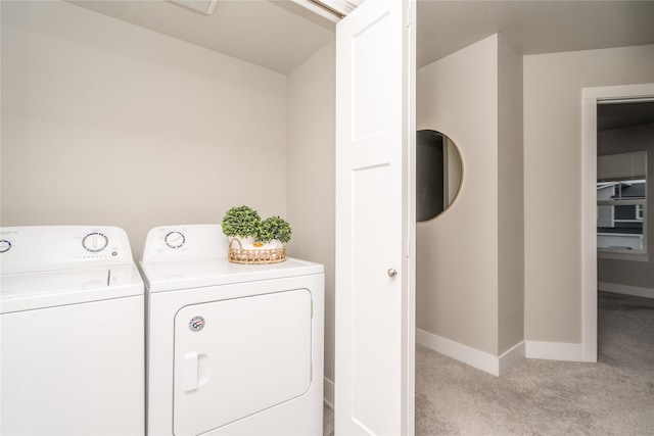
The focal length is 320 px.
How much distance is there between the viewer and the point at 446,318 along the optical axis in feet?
8.21

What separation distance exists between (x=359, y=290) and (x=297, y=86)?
5.32 ft

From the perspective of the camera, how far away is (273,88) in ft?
7.88

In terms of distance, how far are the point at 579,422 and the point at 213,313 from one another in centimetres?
195

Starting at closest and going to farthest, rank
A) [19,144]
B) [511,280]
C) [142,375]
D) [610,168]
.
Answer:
1. [142,375]
2. [19,144]
3. [511,280]
4. [610,168]

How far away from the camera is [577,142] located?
239 cm

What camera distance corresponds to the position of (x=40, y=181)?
1.64 metres

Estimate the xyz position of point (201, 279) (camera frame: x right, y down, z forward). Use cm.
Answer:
(-49, 24, 123)

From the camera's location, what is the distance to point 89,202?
69.2 inches

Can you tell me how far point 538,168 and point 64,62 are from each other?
3.17 meters

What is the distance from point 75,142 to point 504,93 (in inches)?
107

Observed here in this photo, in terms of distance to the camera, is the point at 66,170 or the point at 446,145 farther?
the point at 446,145

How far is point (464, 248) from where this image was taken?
2.39 metres

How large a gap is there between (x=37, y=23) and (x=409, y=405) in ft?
8.25

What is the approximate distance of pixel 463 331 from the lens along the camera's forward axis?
2381 mm

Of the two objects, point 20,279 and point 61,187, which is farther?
point 61,187

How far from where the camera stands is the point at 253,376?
134 centimetres

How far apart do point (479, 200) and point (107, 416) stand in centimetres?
235

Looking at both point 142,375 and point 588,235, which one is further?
point 588,235

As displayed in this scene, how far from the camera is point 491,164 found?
7.31ft

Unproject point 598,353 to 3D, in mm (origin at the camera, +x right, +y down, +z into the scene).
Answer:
(2135, 1070, 2498)

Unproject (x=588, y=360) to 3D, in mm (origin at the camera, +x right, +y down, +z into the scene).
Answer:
(1946, 1066, 2365)

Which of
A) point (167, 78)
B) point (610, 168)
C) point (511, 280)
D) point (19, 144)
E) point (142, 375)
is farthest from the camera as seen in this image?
point (610, 168)
